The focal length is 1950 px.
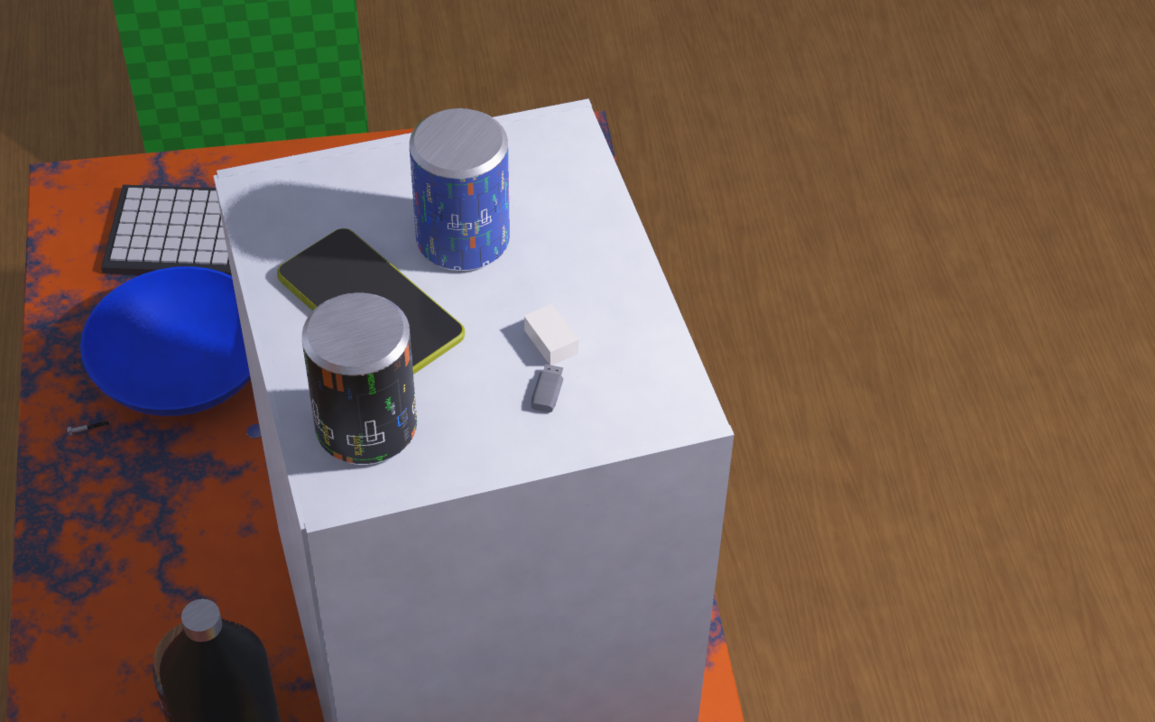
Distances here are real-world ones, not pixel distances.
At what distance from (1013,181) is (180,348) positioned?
1.755 m

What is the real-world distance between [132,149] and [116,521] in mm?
1547

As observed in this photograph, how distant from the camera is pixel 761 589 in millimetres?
2835

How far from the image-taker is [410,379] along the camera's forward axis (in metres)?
1.362

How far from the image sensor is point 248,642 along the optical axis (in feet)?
5.221

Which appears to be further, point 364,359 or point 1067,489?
point 1067,489

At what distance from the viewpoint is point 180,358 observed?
6.905ft

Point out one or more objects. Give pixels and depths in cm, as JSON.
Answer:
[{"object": "bowl", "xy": [168, 342], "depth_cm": 211.9}, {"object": "can", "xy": [360, 377], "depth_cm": 131.7}]

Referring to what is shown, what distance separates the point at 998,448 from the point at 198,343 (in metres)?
1.391

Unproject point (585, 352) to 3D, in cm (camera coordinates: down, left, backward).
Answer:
(-0.6, -0.6, -146.8)

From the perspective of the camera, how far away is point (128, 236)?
220.5 centimetres

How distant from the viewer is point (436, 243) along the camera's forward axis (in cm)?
149.6

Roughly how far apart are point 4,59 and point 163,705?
2066 millimetres

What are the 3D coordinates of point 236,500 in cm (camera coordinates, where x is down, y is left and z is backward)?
(14.3, 34.8, -199.2)

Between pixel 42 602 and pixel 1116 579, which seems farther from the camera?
pixel 1116 579

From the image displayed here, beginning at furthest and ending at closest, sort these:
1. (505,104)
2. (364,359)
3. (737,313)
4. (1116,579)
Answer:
(505,104) > (737,313) > (1116,579) > (364,359)

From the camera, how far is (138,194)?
2.242 m

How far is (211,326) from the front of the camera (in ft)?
6.985
